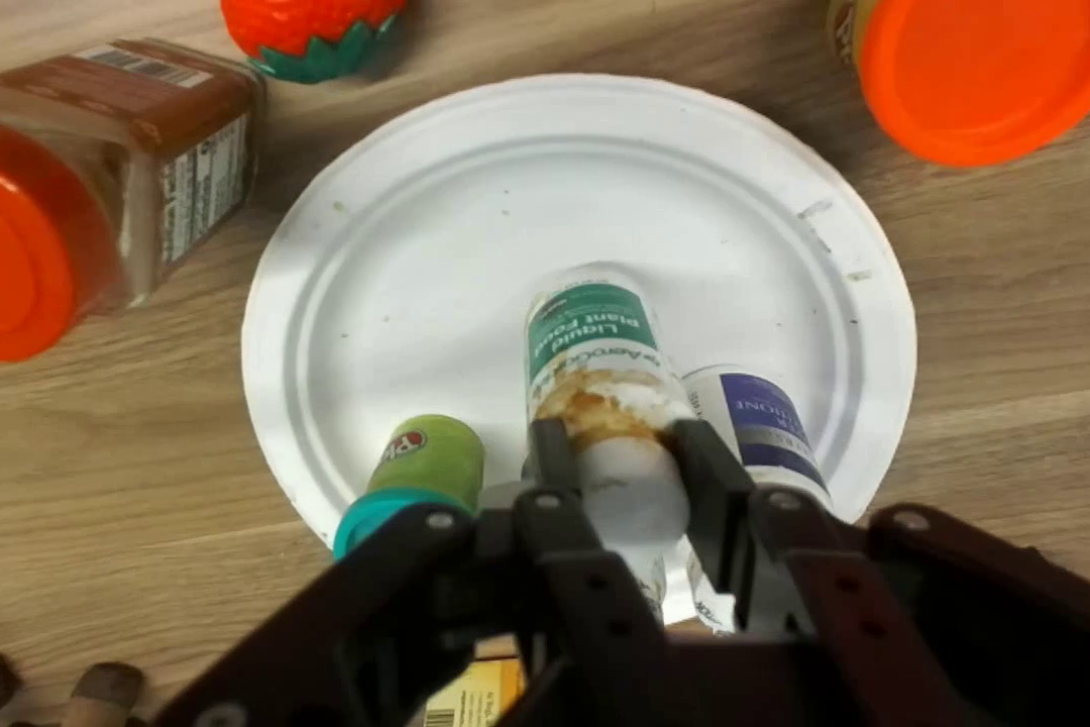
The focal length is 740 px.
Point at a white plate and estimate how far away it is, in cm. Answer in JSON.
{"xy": [447, 241], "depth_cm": 23.7}
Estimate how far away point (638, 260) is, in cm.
23.6
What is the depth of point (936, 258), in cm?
23.1
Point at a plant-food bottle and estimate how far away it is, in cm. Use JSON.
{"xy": [598, 368], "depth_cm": 17.6}
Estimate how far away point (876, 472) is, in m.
0.25
